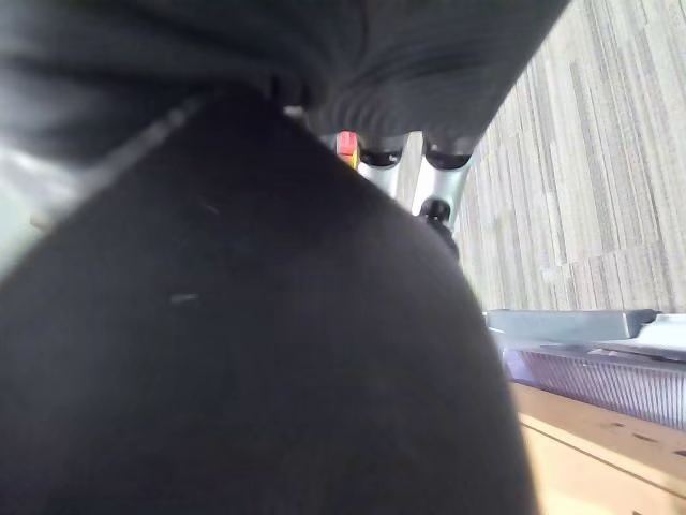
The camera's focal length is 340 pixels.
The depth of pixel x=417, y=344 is 6.5cm.
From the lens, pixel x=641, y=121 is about 64.7cm away.
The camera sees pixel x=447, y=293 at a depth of 7.5cm.
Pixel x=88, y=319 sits 4.8cm from the camera.
